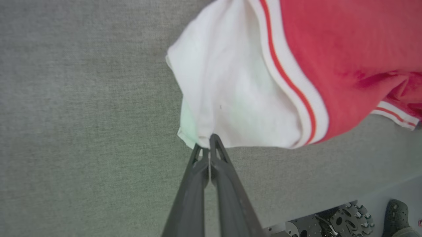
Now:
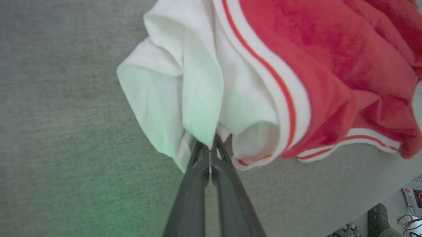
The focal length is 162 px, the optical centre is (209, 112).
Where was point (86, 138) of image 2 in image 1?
[153, 85]
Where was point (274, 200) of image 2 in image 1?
[291, 154]
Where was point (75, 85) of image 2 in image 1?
[147, 46]
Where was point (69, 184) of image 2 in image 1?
[140, 118]
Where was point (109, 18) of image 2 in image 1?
out of view
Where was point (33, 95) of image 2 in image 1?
[118, 52]
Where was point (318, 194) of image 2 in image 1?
[332, 156]
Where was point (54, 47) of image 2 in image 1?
[133, 17]
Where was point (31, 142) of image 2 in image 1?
[116, 85]
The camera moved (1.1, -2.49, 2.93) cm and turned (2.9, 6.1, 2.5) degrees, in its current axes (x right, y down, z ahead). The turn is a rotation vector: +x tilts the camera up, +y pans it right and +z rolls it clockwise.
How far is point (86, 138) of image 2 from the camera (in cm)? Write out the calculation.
In image 1: (153, 85)
Lens distortion: small
Corrected for the turn = (153, 85) rotated by (-2.9, -6.1, -2.5) degrees = (132, 95)
Parallax in x = 132 − 86 = 46 px
Pixels from centre = 132 − 209 = -77 px
Depth = (focal length × move right − pixels from centre × move ahead) / parallax = (162 × 1.1 − (-77) × 2.93) / 46 = (178.2 − (-225.61)) / 46 = 403.81 / 46 = 8.8 cm
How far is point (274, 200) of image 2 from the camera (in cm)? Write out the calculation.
In image 1: (291, 154)
Lens distortion: small
Corrected for the turn = (291, 154) rotated by (-2.9, -6.1, -2.5) degrees = (273, 158)
Parallax in y = 158 − 200 = -42 px
Pixels from centre = 158 − 112 = 46 px
Depth = (focal length × move down − pixels from centre × move ahead) / parallax = (162 × (-2.49) − 46 × 2.93) / (-42) = (-403.38 − 134.78) / (-42) = -538.16 / (-42) = 12.8 cm
